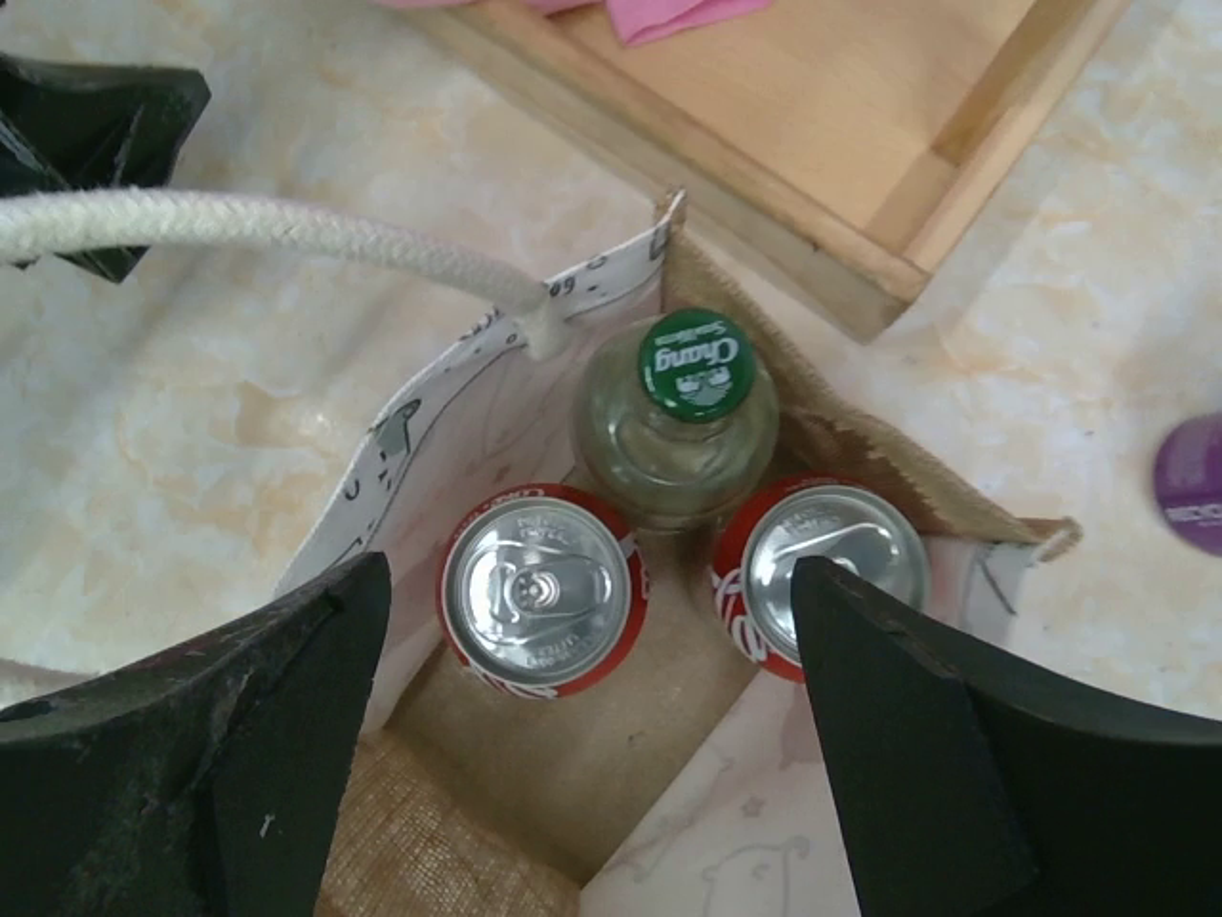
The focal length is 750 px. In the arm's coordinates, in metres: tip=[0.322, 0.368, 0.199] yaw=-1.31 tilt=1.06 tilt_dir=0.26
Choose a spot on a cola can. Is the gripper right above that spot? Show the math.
Cola can: pixel (545, 587)
Spot straight below the gripper: (595, 578)
Gap right in the picture ≈ -0.014 m
Gap up in the picture ≈ -0.002 m
Picture right, in the arm's axes = (cos(yaw), sin(yaw)) = (cos(-1.31), sin(-1.31)) = (0.258, -0.966)
Picture up, in the arm's axes = (-sin(yaw), cos(yaw)) = (0.966, 0.258)
Move = gap right · picture right + gap up · picture up = -0.014 · (0.258, -0.966) + (-0.002) · (0.966, 0.258) = (-0.006, 0.013) m
Target = tip + move = (0.322, 0.368) + (-0.006, 0.013) = (0.316, 0.381) m
Distance to move = √((-0.006)² + 0.013²) = 0.014 m
Lined up (within 0.02 m)? 0.014 < 0.02, so yes
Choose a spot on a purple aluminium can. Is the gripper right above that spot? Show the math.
Purple aluminium can: pixel (1190, 457)
Spot straight below the gripper: (595, 578)
Gap right in the picture ≈ 0.246 m
Gap up in the picture ≈ 0.053 m
Picture right, in the arm's axes = (cos(yaw), sin(yaw)) = (cos(-1.31), sin(-1.31)) = (0.258, -0.966)
Picture up, in the arm's axes = (-sin(yaw), cos(yaw)) = (0.966, 0.258)
Move = gap right · picture right + gap up · picture up = 0.246 · (0.258, -0.966) + 0.053 · (0.966, 0.258) = (0.115, -0.224) m
Target = tip + move = (0.322, 0.368) + (0.115, -0.224) = (0.437, 0.144) m
Distance to move = √(0.115² + (-0.224)²) = 0.252 m
Lined up (within 0.02 m)? 0.252 ≥ 0.02, so no
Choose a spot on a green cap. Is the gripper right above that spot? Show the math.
Green cap: pixel (694, 362)
Spot straight below the gripper: (595, 578)
Gap right in the picture ≈ 0.022 m
Gap up in the picture ≈ 0.046 m
Picture right, in the arm's axes = (cos(yaw), sin(yaw)) = (cos(-1.31), sin(-1.31)) = (0.258, -0.966)
Picture up, in the arm's axes = (-sin(yaw), cos(yaw)) = (0.966, 0.258)
Move = gap right · picture right + gap up · picture up = 0.022 · (0.258, -0.966) + 0.046 · (0.966, 0.258) = (0.050, -0.009) m
Target = tip + move = (0.322, 0.368) + (0.050, -0.009) = (0.372, 0.359) m
Distance to move = √(0.050² + (-0.009)²) = 0.051 m
Lined up (within 0.02 m)? 0.051 ≥ 0.02, so no
